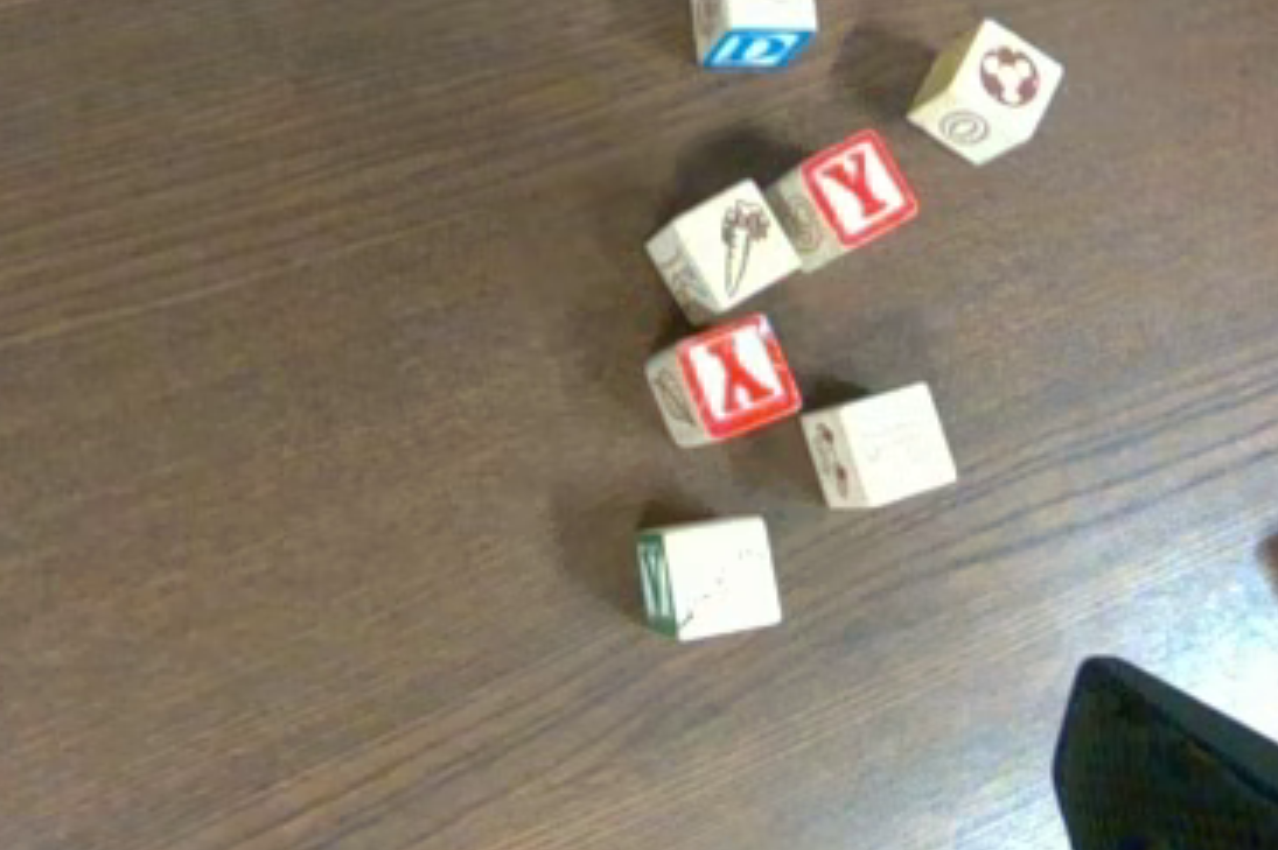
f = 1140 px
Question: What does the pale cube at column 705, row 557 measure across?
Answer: Something like 1.4 in.

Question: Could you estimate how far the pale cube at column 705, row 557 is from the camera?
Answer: 12.5 in or so.

